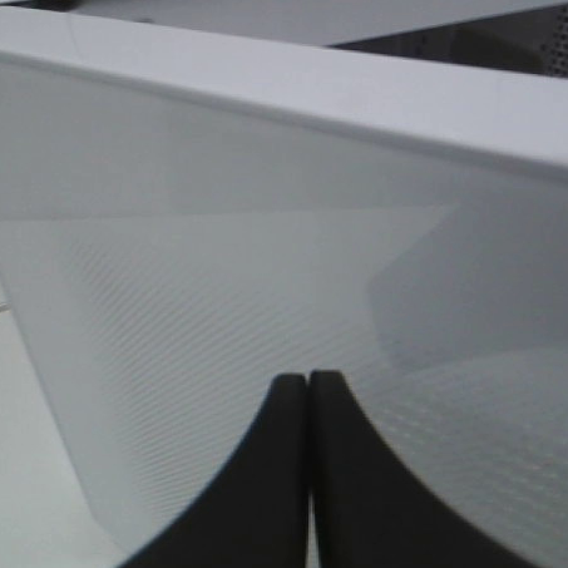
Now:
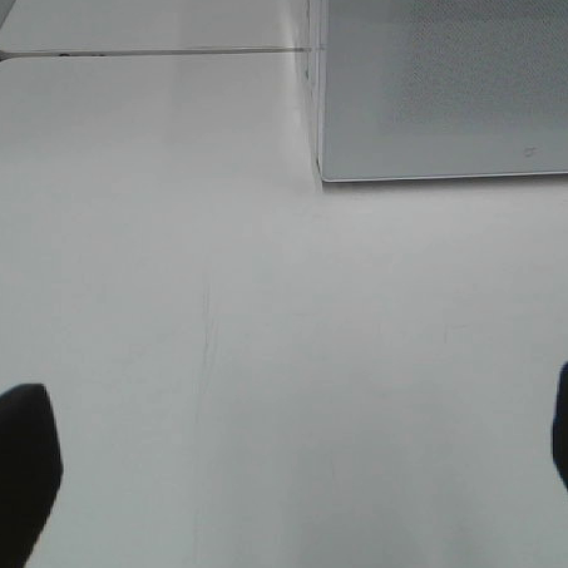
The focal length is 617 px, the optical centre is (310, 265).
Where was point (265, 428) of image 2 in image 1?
out of view
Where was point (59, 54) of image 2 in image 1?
out of view
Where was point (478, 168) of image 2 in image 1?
hidden
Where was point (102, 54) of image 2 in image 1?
out of view
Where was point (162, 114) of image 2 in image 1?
out of view
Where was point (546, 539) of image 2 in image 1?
out of view
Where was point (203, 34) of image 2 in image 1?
out of view
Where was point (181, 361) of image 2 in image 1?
out of view
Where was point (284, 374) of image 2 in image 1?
out of view
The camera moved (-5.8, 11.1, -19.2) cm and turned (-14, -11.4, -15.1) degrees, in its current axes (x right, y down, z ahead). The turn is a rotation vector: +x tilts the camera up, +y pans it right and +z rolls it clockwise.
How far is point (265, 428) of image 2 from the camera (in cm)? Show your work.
Match in image 1: out of view, so can't triangulate
Depth ≈ 40.1 cm
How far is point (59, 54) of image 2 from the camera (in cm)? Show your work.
Match in image 1: out of view, so can't triangulate
Depth ≈ 69.3 cm
